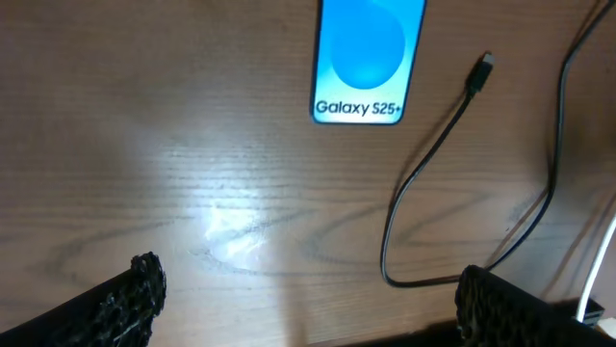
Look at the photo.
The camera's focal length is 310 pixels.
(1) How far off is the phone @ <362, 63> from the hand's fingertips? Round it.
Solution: 17cm.
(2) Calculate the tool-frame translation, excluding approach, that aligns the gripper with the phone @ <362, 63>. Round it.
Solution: Right 4cm, up 5cm.
